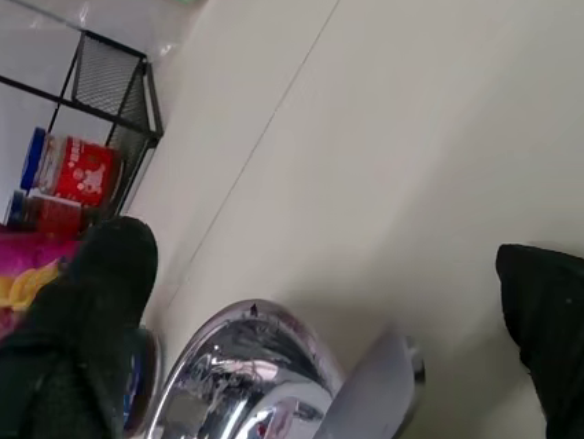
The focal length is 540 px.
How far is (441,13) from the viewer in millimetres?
161

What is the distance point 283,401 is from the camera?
158 millimetres

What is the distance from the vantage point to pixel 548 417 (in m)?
0.080

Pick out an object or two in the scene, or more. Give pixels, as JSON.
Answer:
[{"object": "spoon handle", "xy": [367, 419]}]

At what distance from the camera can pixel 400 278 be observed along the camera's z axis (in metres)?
0.140

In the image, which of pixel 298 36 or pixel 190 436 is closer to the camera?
pixel 190 436

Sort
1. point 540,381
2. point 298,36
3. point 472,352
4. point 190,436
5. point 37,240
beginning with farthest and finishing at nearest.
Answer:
point 37,240, point 298,36, point 190,436, point 472,352, point 540,381

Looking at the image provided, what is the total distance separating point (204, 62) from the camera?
1.213ft

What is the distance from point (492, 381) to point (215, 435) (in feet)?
0.380

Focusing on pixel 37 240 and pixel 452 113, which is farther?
pixel 37 240

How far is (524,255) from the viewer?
9.6cm

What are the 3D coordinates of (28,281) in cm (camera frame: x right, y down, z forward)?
(-22.8, 5.4, 46.2)

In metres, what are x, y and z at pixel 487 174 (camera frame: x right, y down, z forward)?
(0.044, -0.010, 0.127)

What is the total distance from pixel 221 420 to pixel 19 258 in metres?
0.342

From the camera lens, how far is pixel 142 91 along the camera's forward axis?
512mm

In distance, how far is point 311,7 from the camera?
0.798ft

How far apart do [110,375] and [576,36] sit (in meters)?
0.115

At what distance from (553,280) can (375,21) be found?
0.449ft
